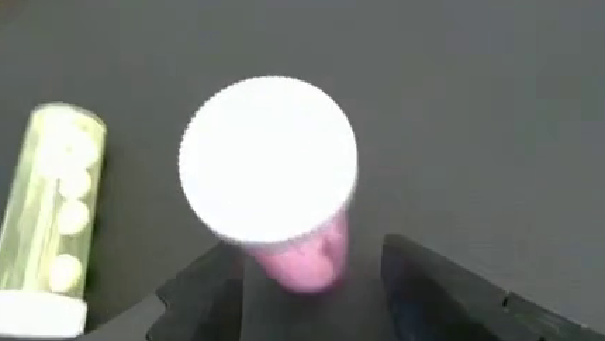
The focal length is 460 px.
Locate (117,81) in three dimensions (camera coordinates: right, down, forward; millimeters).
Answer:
(-65, -31, 154)

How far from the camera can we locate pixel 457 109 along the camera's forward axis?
13.5 centimetres

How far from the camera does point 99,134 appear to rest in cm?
13.7

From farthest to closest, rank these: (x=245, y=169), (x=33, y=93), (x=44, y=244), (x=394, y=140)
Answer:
1. (x=33, y=93)
2. (x=394, y=140)
3. (x=44, y=244)
4. (x=245, y=169)

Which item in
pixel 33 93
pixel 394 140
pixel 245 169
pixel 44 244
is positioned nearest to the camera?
pixel 245 169

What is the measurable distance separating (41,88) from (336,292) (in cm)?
12.6

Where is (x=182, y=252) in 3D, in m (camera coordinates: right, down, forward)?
(-0.034, 0.023, 0.126)

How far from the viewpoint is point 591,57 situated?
137 mm

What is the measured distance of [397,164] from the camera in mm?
130

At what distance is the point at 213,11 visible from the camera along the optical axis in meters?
0.16

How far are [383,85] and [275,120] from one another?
0.280ft

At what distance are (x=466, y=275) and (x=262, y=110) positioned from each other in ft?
0.16

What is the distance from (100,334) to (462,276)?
60 millimetres

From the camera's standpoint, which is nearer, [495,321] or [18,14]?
[495,321]

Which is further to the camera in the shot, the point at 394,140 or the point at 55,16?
the point at 55,16

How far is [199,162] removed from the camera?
0.207ft

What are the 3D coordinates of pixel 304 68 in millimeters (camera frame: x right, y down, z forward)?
(0, -33, 147)

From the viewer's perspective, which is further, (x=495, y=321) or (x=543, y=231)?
(x=543, y=231)

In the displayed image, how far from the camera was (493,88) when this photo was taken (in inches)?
5.38

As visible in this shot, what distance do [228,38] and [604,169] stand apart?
0.12m

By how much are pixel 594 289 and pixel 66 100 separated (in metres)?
0.17

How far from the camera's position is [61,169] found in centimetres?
12.8

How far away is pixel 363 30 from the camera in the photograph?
0.493ft
